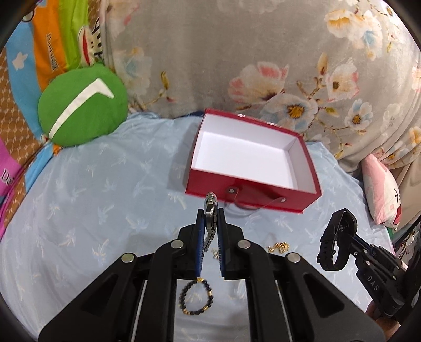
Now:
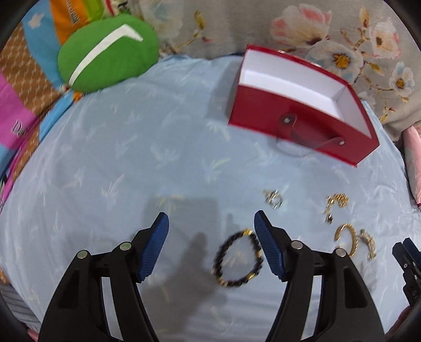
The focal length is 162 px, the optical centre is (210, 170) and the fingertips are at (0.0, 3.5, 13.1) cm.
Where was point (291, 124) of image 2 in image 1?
[235, 193]
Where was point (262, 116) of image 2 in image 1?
[212, 188]
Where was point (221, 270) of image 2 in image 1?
[184, 305]
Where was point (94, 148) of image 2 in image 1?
[79, 212]
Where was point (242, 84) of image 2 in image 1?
[194, 168]
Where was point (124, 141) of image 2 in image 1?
[104, 208]
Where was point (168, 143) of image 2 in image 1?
[139, 213]
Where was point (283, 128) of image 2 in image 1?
[230, 195]
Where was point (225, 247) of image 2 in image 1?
[186, 290]
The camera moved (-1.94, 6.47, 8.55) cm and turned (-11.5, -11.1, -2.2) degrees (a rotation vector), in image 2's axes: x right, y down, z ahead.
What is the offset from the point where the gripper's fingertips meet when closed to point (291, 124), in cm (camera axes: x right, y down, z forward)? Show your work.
Match in image 1: (235, 193)
Lens distortion: too large to triangulate
Estimated depth ≈ 25.0 cm
Right of the camera ≈ 14.2 cm
Down from the camera ≈ -8.2 cm
Offset = (right, down, depth) - fingertips = (14.2, -8.2, 25.0) - (0.0, 3.5, 13.1) = (14.2, -11.7, 11.9) cm
Between the fingers? no
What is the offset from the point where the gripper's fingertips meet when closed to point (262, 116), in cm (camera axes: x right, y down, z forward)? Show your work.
Match in image 1: (212, 188)
Lens distortion: too large to triangulate
Estimated depth ≈ 26.2 cm
Right of the camera ≈ 9.2 cm
Down from the camera ≈ -9.6 cm
Offset = (right, down, depth) - fingertips = (9.2, -9.6, 26.2) - (0.0, 3.5, 13.1) = (9.2, -13.1, 13.1) cm
Between the fingers? no
